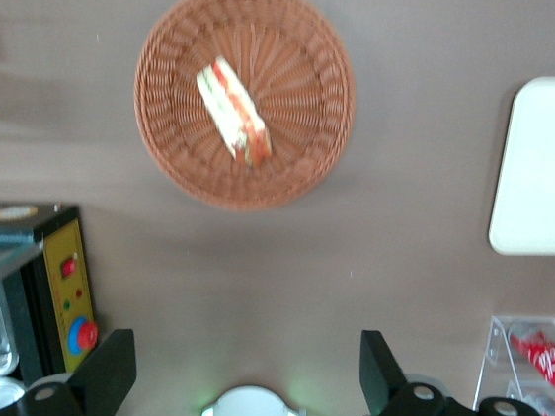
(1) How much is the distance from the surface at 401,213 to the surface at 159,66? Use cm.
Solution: 41.8 cm
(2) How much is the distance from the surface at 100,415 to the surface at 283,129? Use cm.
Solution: 48.4 cm
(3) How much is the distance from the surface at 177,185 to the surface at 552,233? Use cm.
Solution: 60.4 cm
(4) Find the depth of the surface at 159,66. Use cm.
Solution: 52.1 cm
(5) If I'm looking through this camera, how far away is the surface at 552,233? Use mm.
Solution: 608 mm
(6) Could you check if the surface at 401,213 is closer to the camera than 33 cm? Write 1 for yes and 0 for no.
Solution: 0
